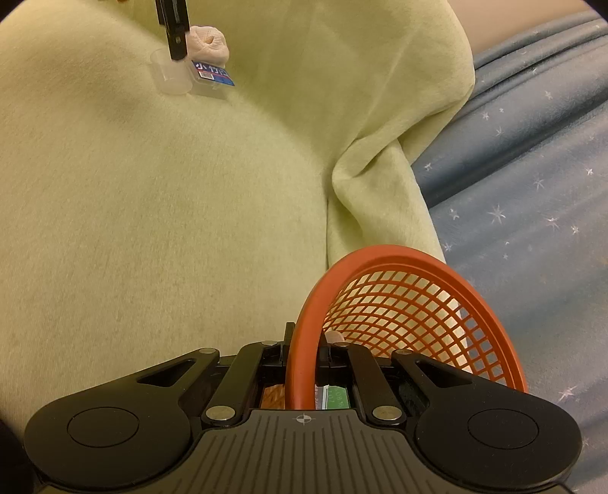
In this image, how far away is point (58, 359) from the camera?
0.162 m

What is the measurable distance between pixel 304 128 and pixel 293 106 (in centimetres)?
4.4

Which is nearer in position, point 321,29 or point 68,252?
point 68,252

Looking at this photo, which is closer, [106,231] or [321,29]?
[106,231]

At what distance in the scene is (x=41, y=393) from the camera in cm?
14.1

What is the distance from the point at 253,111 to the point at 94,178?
1.100 ft

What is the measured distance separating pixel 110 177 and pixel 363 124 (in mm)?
398

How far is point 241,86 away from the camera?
443 mm

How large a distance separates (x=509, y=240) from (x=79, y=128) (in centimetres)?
71.1

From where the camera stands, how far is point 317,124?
45.4 centimetres

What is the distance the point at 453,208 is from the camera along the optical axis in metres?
0.499

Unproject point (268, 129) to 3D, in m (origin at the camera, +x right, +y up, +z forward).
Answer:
(-0.003, 0.250, 0.473)

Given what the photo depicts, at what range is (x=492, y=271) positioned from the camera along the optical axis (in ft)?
1.452

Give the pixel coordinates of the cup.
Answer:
[170, 76]

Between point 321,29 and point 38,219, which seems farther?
point 321,29

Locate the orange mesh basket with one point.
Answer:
(410, 304)

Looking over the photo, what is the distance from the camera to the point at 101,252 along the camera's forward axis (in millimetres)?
220

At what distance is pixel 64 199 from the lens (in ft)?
0.671

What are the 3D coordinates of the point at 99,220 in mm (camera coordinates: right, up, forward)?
(-155, 44, 226)

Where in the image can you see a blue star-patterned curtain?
[532, 171]

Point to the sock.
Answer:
[210,42]
